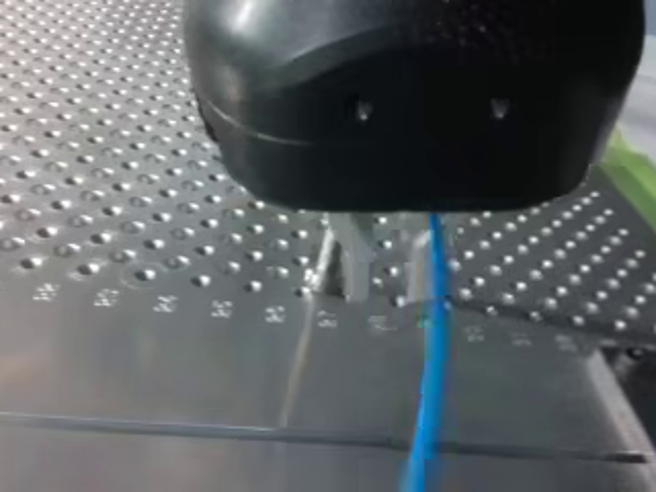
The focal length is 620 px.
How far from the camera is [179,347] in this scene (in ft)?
0.690

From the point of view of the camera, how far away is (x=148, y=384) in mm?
195

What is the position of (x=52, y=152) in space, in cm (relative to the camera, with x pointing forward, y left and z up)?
(29.5, 12.8, 4.3)

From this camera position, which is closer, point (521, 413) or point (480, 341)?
point (521, 413)

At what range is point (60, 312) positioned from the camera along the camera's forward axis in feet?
0.702

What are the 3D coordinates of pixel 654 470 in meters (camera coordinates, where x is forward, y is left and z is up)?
(0.204, -0.109, -0.075)

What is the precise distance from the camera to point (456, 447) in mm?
198

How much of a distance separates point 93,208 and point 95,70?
149 mm

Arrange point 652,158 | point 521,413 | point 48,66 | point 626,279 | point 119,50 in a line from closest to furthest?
point 521,413
point 626,279
point 48,66
point 119,50
point 652,158

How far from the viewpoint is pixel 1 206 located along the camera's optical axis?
255 mm

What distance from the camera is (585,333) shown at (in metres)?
0.259

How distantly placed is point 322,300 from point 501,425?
0.265ft

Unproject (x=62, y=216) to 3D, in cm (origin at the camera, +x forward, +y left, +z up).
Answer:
(25.7, 10.8, 1.2)

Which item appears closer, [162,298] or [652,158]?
[162,298]

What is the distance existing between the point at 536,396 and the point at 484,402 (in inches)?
0.85

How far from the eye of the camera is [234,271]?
0.819 feet

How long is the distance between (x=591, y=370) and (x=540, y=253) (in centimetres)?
7.8

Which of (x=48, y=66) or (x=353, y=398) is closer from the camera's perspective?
(x=353, y=398)

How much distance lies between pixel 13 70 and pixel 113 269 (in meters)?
0.188

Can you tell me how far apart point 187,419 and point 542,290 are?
0.170 meters

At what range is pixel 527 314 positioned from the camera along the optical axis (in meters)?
0.264

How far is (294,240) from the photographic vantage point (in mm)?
274

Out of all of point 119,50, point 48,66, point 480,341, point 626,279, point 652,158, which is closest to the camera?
point 480,341
